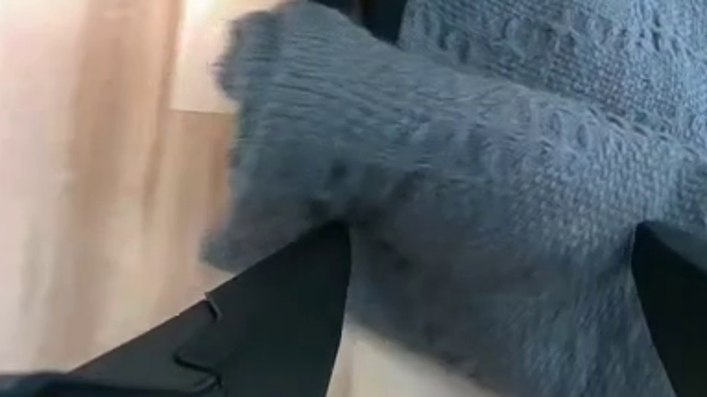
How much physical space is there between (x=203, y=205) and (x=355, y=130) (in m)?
0.059

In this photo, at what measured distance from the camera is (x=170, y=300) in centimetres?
13.3

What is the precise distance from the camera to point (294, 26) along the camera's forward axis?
9.8cm

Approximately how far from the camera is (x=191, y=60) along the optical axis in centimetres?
14.8

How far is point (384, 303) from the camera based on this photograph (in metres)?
0.115

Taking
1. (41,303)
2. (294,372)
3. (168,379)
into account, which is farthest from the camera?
(41,303)

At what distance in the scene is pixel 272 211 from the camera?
0.097 metres

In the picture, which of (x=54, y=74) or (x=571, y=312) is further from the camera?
(x=54, y=74)

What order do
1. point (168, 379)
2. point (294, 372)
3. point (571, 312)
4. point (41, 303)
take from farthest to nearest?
point (41, 303)
point (571, 312)
point (294, 372)
point (168, 379)

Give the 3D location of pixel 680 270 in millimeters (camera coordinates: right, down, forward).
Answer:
(49, 11, 84)

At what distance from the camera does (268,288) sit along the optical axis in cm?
7.8

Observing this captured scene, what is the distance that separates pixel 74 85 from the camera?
14.3cm

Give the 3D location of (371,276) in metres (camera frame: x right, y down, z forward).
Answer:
(0.004, 0.014, 0.111)

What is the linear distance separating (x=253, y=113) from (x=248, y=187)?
0.037 feet

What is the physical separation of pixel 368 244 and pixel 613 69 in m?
0.068

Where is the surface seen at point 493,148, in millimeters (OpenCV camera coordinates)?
(22, -8, 92)

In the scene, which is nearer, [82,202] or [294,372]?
[294,372]

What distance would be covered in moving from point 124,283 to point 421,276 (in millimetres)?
64

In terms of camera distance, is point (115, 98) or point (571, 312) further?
point (115, 98)

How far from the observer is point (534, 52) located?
0.122 meters

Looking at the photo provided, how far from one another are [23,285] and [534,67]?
0.369 ft

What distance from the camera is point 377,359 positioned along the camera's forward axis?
0.133 metres

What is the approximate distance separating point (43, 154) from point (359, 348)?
0.260ft
